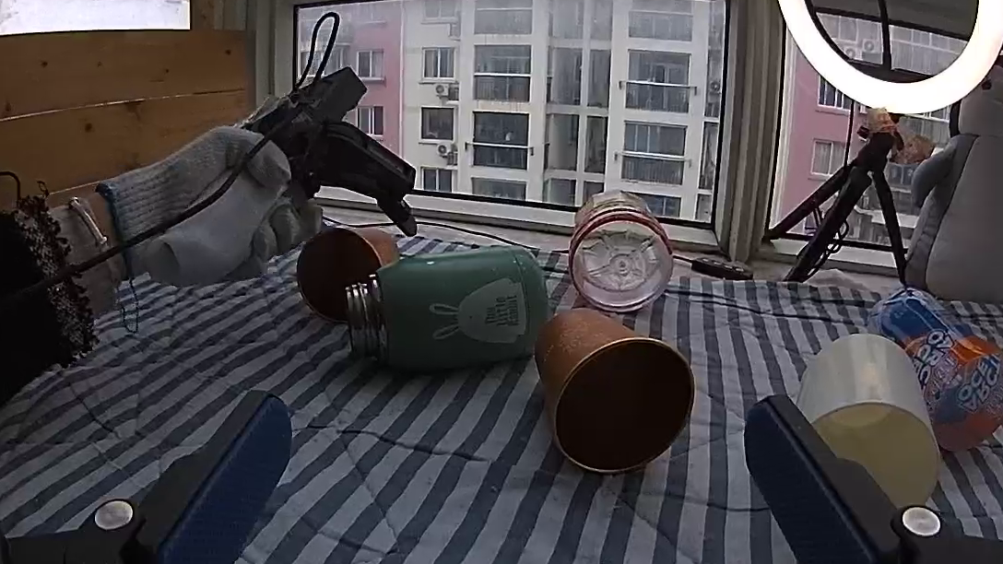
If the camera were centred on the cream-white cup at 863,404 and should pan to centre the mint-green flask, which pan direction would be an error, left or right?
right
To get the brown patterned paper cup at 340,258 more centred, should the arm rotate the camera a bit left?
yes
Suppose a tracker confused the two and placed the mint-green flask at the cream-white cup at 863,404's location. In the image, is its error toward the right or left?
right
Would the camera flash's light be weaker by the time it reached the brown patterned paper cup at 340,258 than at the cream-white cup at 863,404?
yes
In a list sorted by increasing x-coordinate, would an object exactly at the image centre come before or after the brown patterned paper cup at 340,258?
after
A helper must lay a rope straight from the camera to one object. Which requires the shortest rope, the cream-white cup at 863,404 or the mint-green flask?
the cream-white cup
